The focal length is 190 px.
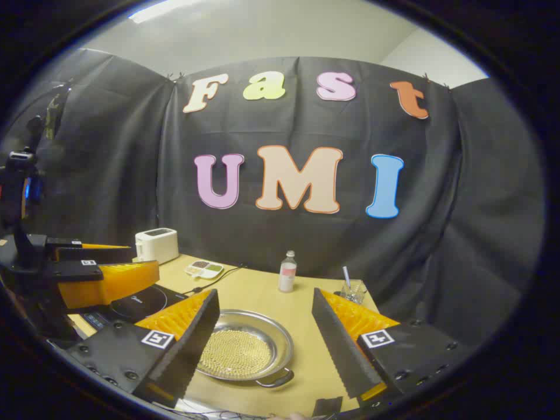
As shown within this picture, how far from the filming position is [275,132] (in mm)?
764

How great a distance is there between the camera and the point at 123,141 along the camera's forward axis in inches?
25.04

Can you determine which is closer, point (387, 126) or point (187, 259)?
point (387, 126)

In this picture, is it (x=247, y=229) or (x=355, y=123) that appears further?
(x=247, y=229)

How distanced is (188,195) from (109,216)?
1.536ft

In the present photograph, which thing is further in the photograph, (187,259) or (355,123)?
(187,259)

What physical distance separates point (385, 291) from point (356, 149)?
789 millimetres

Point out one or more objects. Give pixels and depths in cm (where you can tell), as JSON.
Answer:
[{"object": "pot", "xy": [255, 315], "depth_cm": 43.1}, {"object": "metal loop handle", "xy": [277, 382]}, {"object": "black induction cooktop", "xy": [142, 302], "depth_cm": 39.2}]

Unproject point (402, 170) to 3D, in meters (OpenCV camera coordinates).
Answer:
(0.540, -0.202, 0.668)

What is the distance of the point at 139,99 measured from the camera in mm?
628

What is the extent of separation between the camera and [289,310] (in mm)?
565

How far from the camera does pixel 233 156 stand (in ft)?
2.702

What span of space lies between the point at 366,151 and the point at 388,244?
18.40 inches

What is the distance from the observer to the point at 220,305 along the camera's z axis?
0.547 m

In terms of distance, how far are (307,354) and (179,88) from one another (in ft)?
5.274

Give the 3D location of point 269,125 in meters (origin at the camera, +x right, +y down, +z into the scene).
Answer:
(-0.041, -0.434, 0.765)

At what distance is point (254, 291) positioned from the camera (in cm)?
66.8

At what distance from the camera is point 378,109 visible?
645 millimetres
